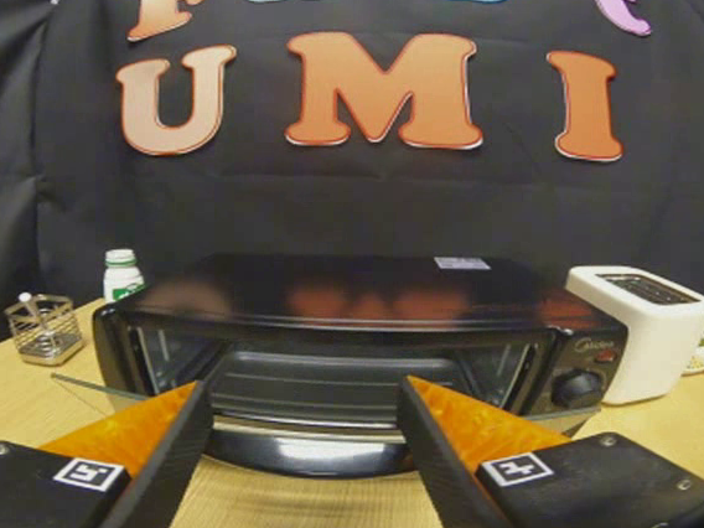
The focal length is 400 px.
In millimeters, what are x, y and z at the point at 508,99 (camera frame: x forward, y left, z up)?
(692, -325, 367)

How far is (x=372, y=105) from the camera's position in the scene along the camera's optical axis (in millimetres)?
713

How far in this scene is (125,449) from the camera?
90 mm

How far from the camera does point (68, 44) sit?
693 millimetres

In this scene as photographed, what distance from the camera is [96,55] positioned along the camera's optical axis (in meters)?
0.708

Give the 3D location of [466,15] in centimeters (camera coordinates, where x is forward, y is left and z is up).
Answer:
(64.8, -26.1, 58.1)

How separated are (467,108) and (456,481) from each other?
0.758 metres

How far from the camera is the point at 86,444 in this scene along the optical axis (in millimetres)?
87

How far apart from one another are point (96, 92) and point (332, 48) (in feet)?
1.939

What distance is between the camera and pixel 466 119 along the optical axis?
0.705m

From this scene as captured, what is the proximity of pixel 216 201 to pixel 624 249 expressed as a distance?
0.908 m

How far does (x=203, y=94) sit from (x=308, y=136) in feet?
0.849

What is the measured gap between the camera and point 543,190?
730 millimetres

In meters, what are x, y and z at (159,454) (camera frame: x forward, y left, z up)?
(0.090, 0.052, -0.063)

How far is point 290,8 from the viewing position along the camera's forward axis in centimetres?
66.9

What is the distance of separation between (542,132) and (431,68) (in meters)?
0.266

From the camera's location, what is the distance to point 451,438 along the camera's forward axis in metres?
0.109

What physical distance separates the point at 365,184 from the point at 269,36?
416 millimetres
